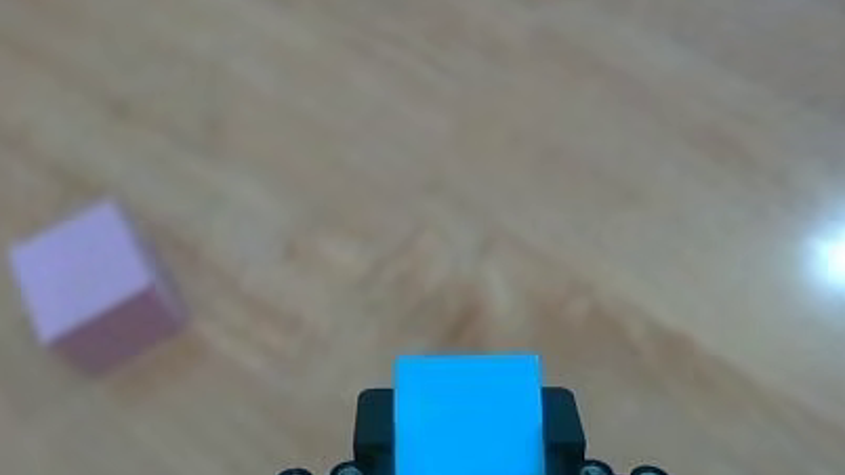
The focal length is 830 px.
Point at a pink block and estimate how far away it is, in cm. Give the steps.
Pixel: (99, 297)
Edge pixels: (60, 224), (129, 356)
Apparent size = √((129 - 60)² + (356 - 224)²) = 149 px
Real size ≈ 4.0 cm
Distance from the camera = focal length × real size / apparent size = 830 × 4.0 / 149 = 22.3 cm
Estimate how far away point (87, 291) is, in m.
0.204
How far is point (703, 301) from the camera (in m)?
0.226
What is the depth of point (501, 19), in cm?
27.7
